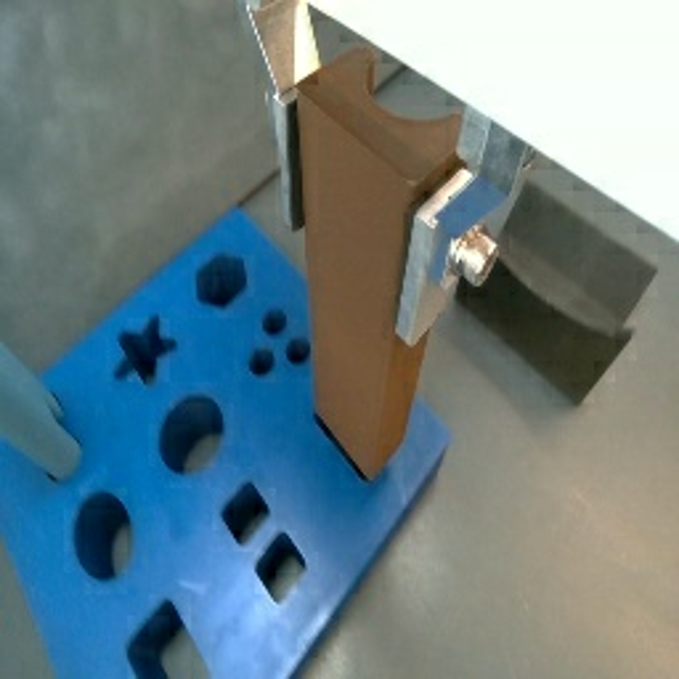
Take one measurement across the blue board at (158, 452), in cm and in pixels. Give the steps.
True size ≈ 23.1 cm
Edges: (66, 355), (325, 629)
Size in pixels = √((325 − 66)² + (629 − 355)²) = 377 px
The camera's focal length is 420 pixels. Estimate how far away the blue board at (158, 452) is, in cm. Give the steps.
Distance from the camera = focal length × true size / size in pixels = 420 × 23.1 / 377 = 25.7 cm
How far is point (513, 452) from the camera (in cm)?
31.0
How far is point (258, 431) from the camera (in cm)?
27.0
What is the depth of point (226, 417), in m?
0.28
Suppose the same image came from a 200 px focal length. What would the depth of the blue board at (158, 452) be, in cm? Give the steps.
Distance from the camera = focal length × true size / size in pixels = 200 × 23.1 / 377 = 12.3 cm
